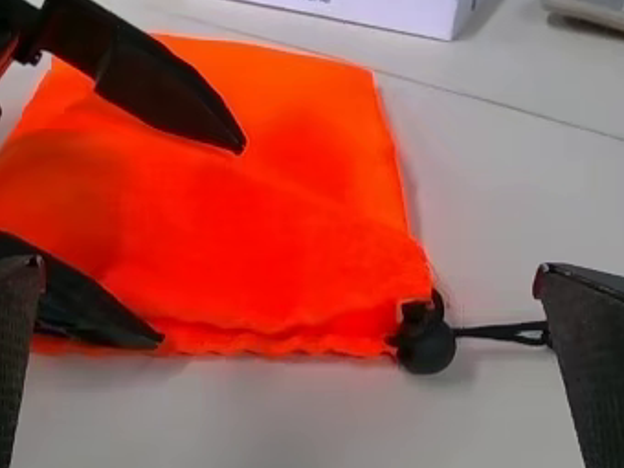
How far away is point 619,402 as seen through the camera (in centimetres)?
8.5

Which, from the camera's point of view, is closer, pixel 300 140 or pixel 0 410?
pixel 0 410

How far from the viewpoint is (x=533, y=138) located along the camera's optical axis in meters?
0.321

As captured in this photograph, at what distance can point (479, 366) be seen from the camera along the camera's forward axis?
0.201 meters

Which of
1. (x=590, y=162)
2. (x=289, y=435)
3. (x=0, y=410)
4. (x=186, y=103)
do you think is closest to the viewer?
(x=0, y=410)

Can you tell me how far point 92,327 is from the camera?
18.0cm

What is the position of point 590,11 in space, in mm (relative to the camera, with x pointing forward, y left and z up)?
(433, -156, 125)

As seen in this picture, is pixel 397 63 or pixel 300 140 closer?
pixel 300 140

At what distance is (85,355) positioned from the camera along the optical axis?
186 mm

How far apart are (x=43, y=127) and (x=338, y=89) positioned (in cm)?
12.8

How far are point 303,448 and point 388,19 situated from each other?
1.006ft

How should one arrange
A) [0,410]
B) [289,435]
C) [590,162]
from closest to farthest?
[0,410] < [289,435] < [590,162]

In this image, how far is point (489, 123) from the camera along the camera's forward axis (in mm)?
330

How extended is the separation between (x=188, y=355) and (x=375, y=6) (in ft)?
0.951

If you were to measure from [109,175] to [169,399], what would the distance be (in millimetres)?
76

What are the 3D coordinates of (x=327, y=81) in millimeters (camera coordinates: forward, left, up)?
(314, -6, 65)

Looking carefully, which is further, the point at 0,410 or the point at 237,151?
the point at 237,151

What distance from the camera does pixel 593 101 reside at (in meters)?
0.360

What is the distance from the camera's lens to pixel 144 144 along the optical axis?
23.4cm

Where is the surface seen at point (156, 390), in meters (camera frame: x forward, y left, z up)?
(0.180, 0.039, -0.039)

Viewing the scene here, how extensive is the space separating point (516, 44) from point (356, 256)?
0.265 m

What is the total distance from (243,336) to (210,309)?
0.037 ft

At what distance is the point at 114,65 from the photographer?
0.741 ft
